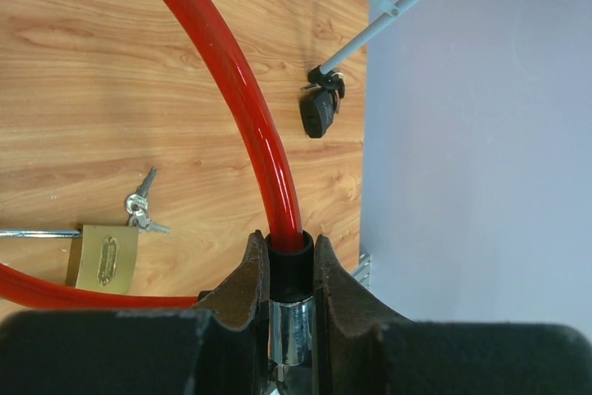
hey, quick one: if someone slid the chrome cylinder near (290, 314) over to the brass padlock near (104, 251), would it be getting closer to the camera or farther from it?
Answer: farther
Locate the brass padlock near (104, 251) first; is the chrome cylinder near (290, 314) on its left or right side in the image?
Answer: right
